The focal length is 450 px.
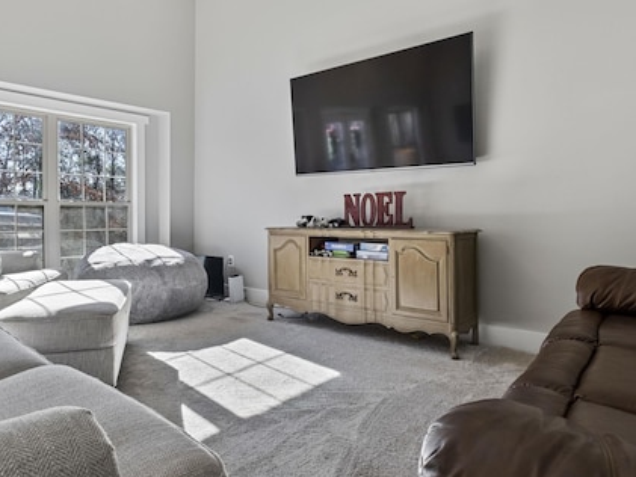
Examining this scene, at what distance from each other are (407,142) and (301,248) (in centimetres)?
108

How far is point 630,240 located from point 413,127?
1.38 metres

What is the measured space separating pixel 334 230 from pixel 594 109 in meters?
1.66

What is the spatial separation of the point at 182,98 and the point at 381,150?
8.02 feet

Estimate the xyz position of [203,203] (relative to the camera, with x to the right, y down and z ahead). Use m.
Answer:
(-1.25, -0.39, 4.73)

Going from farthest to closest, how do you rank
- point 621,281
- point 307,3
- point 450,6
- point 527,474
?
point 307,3 > point 450,6 > point 621,281 > point 527,474

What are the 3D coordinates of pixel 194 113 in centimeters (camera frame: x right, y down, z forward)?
(-138, -138, 476)

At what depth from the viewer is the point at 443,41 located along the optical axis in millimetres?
2977

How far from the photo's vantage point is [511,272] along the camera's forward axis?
3025mm

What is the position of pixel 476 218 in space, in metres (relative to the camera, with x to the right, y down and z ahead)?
(1.02, -0.15, 3.12)

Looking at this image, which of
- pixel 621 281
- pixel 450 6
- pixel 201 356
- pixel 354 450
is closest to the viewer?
pixel 354 450

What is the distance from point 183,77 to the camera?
15.2 ft

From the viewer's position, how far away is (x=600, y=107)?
2693mm

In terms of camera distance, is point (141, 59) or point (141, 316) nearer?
point (141, 316)

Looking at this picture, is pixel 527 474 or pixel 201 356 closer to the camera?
pixel 527 474

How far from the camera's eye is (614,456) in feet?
1.75

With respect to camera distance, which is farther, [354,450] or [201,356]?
[201,356]

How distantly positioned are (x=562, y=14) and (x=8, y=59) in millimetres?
3940

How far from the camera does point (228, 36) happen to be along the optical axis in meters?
4.39

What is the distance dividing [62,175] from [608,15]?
4193 mm

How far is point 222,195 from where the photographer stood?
4523 mm

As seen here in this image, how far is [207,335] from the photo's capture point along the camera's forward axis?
3072mm

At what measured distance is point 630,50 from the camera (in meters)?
2.60
